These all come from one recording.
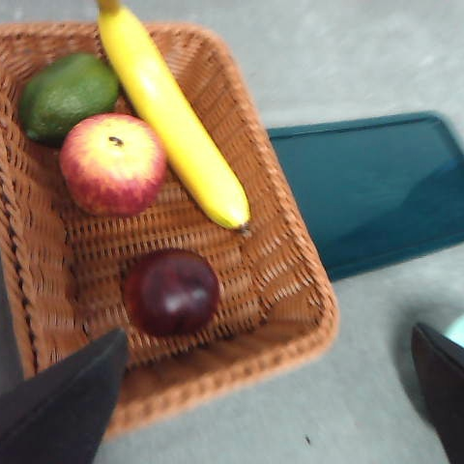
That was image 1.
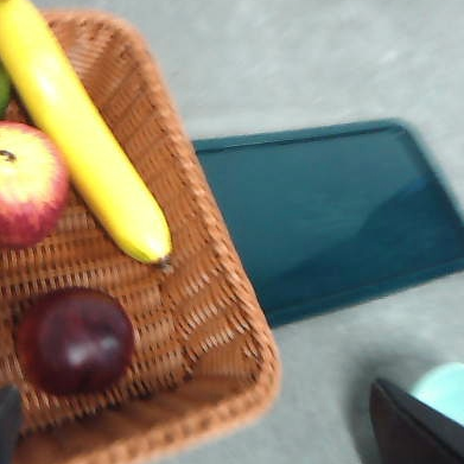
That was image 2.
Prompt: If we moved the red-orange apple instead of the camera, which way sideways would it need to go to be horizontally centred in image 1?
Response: right

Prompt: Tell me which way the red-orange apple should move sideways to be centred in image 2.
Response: right

